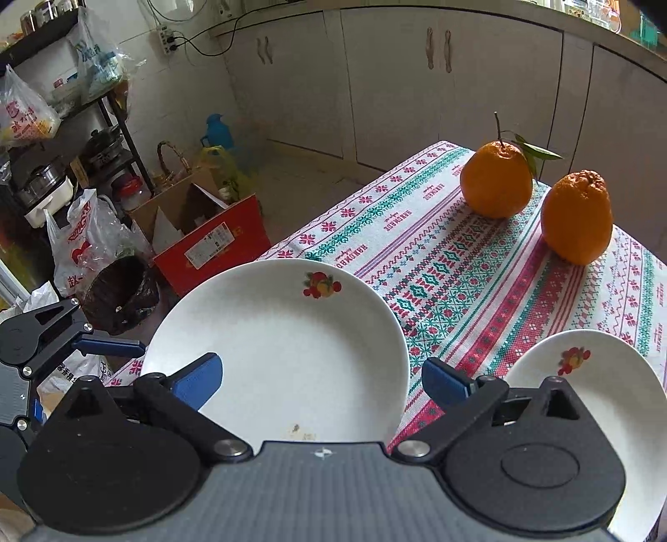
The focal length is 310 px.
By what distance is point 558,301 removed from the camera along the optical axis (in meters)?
0.22

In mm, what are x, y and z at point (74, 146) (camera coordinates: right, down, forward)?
(-1161, -654, 990)

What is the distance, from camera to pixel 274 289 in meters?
0.24

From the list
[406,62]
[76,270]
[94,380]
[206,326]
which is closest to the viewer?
[94,380]

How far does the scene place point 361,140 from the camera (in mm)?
1168

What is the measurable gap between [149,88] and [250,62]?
52.1 cm

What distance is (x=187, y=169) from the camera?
1175mm

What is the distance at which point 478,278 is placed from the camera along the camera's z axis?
0.804 ft

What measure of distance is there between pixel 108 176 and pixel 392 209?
1277mm

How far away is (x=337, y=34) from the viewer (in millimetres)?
855

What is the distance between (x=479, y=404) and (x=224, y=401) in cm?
17.5

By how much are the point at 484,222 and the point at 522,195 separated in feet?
0.17

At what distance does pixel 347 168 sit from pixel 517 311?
1.25 metres

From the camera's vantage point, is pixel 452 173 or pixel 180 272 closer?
pixel 452 173

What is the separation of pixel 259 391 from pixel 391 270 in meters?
0.15

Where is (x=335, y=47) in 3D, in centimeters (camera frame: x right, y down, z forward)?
(4.9, -89.0, 90.5)

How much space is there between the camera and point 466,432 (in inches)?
2.45

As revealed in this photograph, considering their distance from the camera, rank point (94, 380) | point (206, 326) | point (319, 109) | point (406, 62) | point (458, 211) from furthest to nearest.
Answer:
point (319, 109) > point (406, 62) > point (458, 211) > point (206, 326) > point (94, 380)

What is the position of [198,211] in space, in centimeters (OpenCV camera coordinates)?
(-42.2, -25.5, 97.6)

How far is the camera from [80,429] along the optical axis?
50 millimetres

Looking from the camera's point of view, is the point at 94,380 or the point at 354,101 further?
the point at 354,101

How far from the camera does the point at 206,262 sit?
77.0 centimetres

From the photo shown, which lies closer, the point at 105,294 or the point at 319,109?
the point at 105,294
